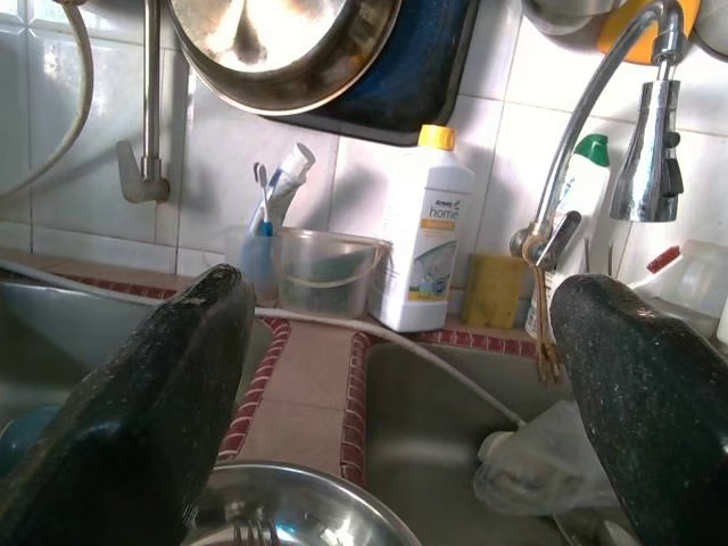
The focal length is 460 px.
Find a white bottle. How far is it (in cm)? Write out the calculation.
Location: (430, 188)
Edge pixels: (401, 332), (443, 128)
Size in the image = √((443 − 401)² + (332 − 128)²) = 208 px
True size ≈ 22.3 cm
Distance = focal length × true size / size in the image = 460 × 22.3 / 208 = 49.3 cm
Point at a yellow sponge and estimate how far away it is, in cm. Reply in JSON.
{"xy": [618, 19], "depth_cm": 50.0}
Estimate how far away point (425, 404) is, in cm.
52.6
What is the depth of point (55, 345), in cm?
52.1
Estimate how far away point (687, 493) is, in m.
0.061
